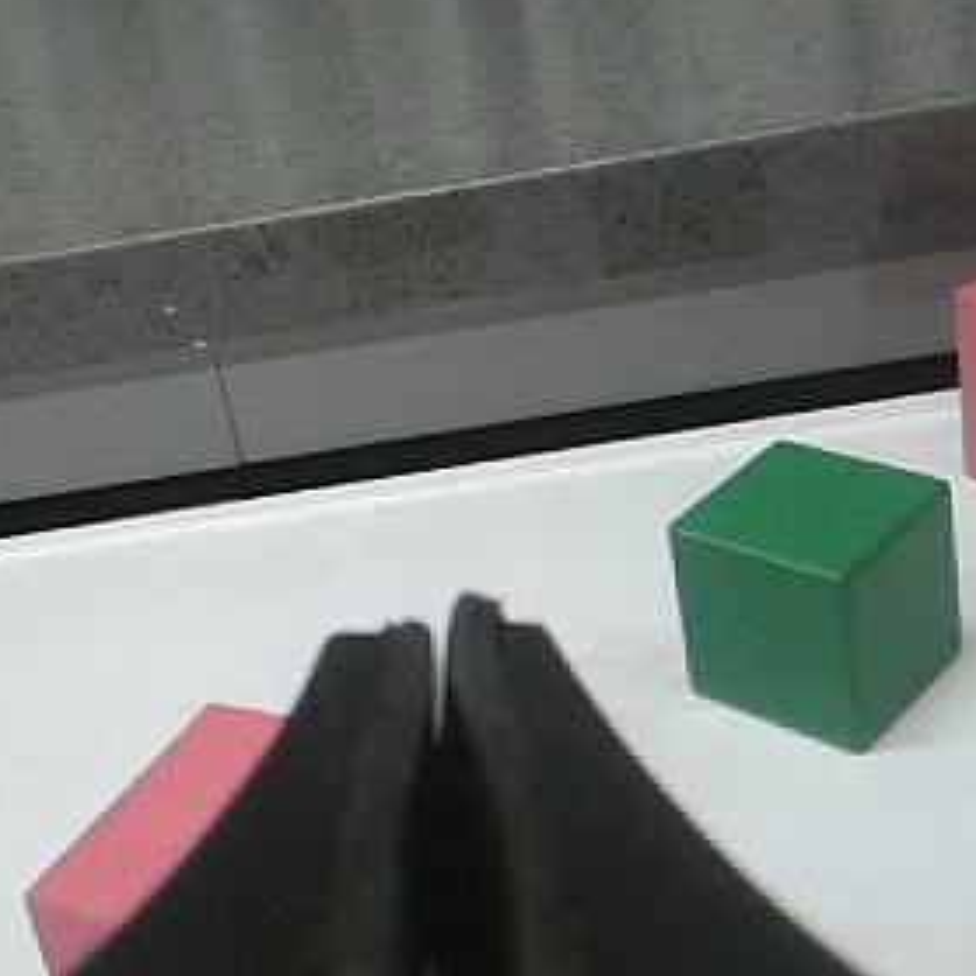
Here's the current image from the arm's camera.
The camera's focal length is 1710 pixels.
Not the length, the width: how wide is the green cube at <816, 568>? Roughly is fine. My estimate is 7 cm.
